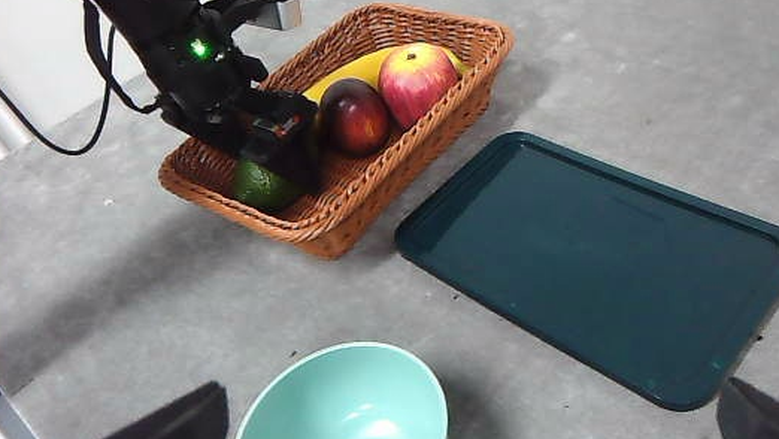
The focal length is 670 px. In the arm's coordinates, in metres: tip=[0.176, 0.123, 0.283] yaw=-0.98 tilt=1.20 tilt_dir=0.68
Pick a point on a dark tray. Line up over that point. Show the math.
Dark tray: pixel (599, 266)
Spot straight below the gripper: below the image
Error right in the image ≈ 0.038 m
Error up in the image ≈ 0.267 m
Image right, in the arm's axes = (cos(yaw), sin(yaw)) = (cos(-0.98), sin(-0.98)) = (0.557, -0.830)
Image up, in the arm's axes = (-sin(yaw), cos(yaw)) = (0.830, 0.557)
Move = error right * image right + error up * image up = 0.038 * (0.557, -0.830) + 0.267 * (0.830, 0.557) = (0.243, 0.117) m
Goal = tip + move = (0.176, 0.123) + (0.243, 0.117) = (0.419, 0.240) m
Distance to move = sqrt(0.243^2 + 0.117^2) = 0.270 m
Lined up to begin with (within 0.02 m)? 0.270 >= 0.02, so no
